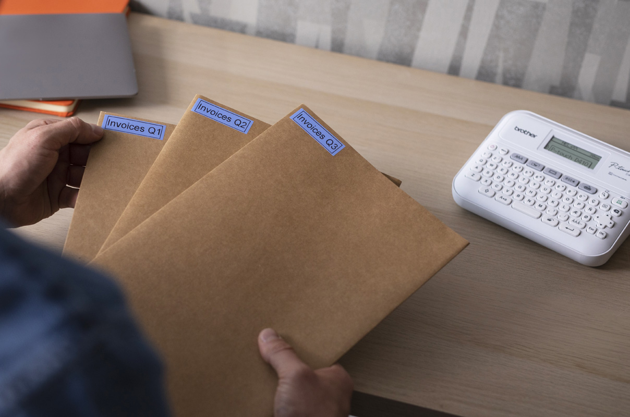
> In this picture, how far from the camera is the lcd display screen?
69.9 cm
> The label reading invoices q1 near <133, 126>: less than 100 cm from camera? (Y/N)
Y
> Measure the lcd display screen near <572, 152> to the kraft paper folder near <190, 157>, straight line.
43.2 cm
